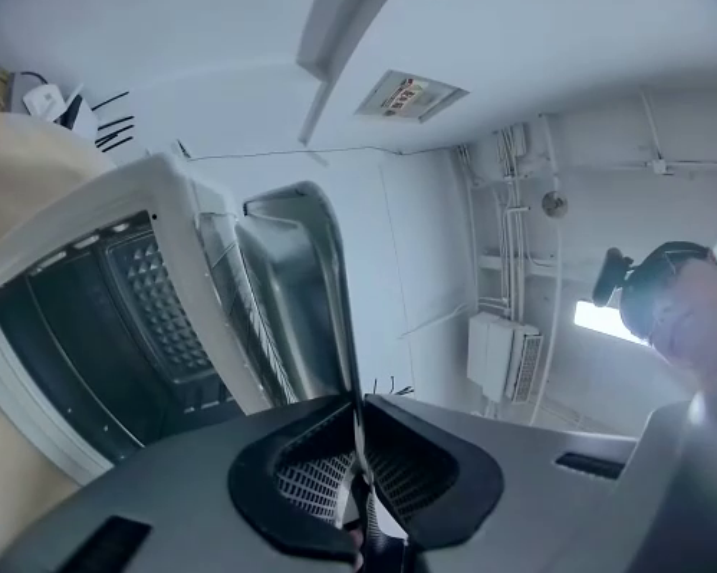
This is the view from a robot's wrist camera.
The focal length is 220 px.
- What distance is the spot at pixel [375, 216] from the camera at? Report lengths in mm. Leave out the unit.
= 1863
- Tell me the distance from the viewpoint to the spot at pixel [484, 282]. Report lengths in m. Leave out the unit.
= 2.341
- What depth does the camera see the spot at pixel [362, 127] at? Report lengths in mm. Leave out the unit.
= 1306
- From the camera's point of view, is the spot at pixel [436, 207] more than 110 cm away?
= Yes
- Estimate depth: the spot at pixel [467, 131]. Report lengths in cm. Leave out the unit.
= 153.9
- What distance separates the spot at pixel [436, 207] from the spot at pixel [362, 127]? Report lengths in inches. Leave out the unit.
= 44.8
